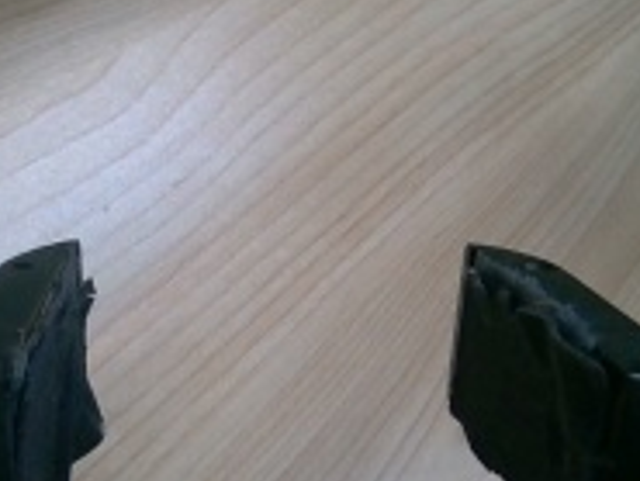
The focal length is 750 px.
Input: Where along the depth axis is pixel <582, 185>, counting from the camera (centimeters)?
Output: around 26 cm
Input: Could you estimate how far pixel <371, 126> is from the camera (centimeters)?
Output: around 22 cm
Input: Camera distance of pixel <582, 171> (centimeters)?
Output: around 26 cm
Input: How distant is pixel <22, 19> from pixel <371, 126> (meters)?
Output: around 0.10 m
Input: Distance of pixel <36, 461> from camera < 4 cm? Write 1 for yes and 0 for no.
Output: 0
